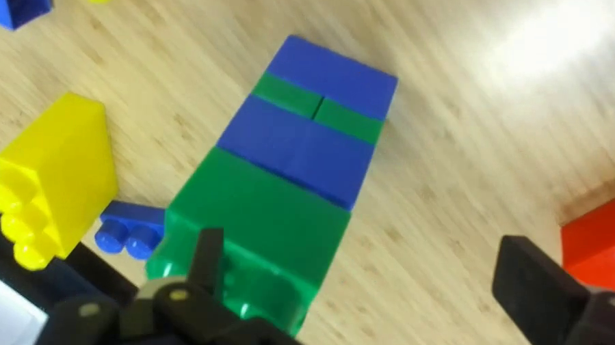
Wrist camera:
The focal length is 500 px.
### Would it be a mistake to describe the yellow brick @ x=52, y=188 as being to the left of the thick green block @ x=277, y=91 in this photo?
no

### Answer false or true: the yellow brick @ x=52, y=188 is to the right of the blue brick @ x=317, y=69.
false

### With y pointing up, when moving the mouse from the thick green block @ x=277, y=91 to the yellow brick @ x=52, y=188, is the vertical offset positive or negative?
negative

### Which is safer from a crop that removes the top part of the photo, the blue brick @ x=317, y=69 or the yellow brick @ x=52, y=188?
the yellow brick

